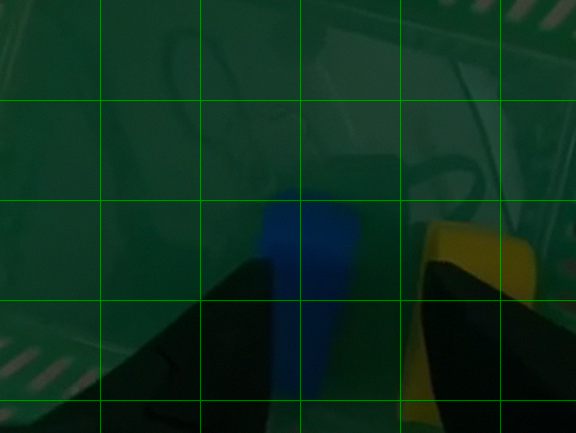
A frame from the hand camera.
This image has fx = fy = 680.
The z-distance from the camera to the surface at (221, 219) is 14.3 centimeters.
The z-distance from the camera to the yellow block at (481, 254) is 11.8 centimeters.
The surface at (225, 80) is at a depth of 14.3 centimeters.
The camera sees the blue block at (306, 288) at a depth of 11.9 centimeters.
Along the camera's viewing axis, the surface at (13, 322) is 14.7 centimeters out.
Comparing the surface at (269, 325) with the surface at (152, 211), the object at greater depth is the surface at (152, 211).
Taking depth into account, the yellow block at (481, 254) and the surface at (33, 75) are 10.1 centimeters apart.
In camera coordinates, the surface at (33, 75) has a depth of 14.6 centimeters.
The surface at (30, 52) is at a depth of 14.6 centimeters.
